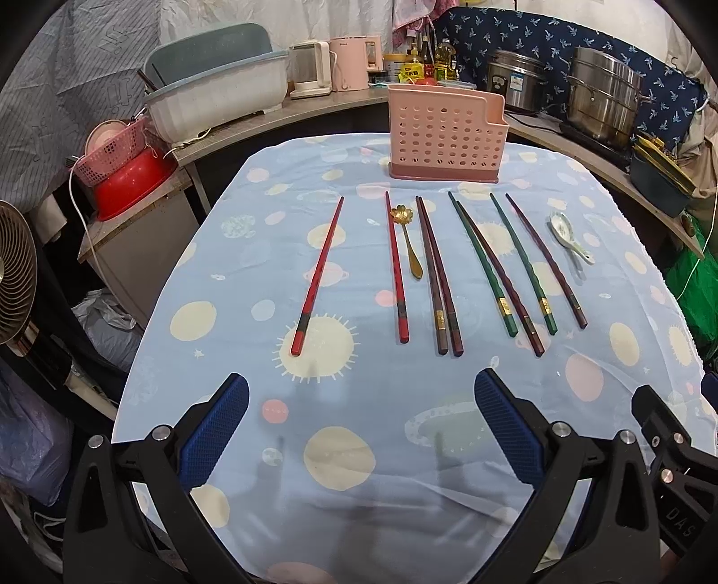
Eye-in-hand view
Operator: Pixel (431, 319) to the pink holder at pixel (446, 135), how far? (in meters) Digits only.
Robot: 0.279
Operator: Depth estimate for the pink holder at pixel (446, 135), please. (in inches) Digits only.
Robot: 13.5
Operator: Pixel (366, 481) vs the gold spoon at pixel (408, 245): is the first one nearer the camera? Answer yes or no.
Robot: Yes.
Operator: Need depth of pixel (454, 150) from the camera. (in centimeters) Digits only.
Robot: 36.0
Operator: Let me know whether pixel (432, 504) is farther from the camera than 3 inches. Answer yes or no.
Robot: Yes.
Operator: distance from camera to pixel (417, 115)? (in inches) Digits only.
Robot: 12.8
